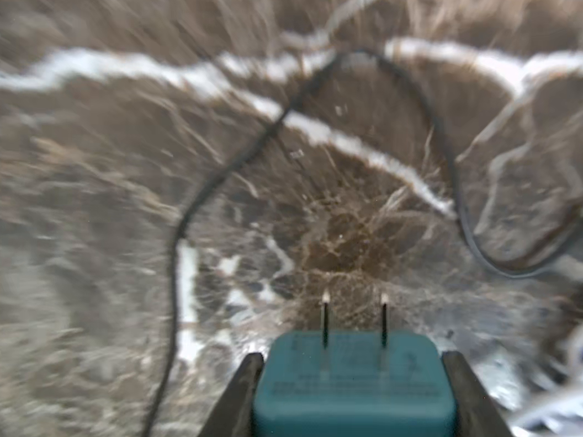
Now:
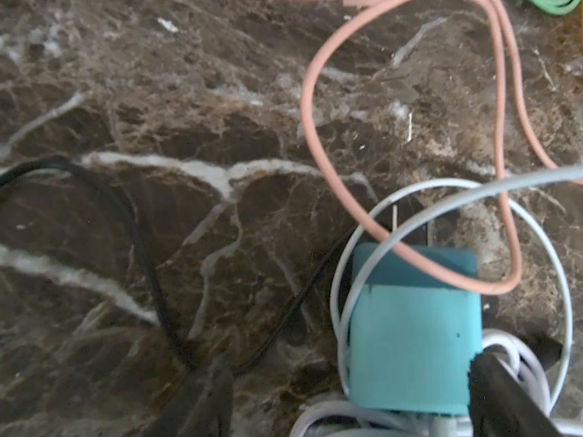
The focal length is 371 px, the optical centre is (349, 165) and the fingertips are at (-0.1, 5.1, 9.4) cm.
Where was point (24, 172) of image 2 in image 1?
[340, 60]
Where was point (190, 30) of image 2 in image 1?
out of view
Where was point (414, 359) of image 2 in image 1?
out of view
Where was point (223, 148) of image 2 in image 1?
[521, 36]
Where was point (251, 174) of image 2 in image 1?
[547, 72]
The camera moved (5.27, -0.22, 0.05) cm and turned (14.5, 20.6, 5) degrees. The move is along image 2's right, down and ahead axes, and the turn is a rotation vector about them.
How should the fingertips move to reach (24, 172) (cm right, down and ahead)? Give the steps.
Match in image 1: (340, 60)
Lens distortion: small
Corrected for the turn = (340, 60) rotated by (-14.5, -20.6, -5) degrees = (196, 160)
Disparity in x = 196 - 24 = 172 px
Pixels from centre = 196 - 349 = -153 px
Depth = (focal length * move right - pixels from centre * move ahead) / disparity = (371 * 5.27 - (-153) * 0.05) / 172 = (1955.17 - (-7.65)) / 172 = 1962.82 / 172 = 11.4 cm
Right of the camera = (x - centre x) * depth / focal length = (24 - 349) * 11.4 / 371 = -10.0 cm
Down from the camera = (y - centre y) * depth / focal length = (172 - 165) * 11.4 / 371 = 0.2 cm
From the fingertips = (right, down, depth) - fingertips = (-10.0, 0.2, 11.4) - (-0.1, 5.1, 9.4) = (-9.9, -4.9, 2.0) cm
Would closing now pinch that exact spot? no
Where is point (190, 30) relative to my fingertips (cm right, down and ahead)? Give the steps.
Match in image 1: out of view, so can't triangulate
Estimated depth ~ 13.9 cm
Right of the camera ~ -6.0 cm
Down from the camera ~ -4.8 cm
From the fingertips = (right, down, depth) - fingertips = (-6.0, -4.8, 13.9) - (-0.1, 5.1, 9.4) = (-5.9, -9.9, 4.5) cm
Would closing now pinch that exact spot? no
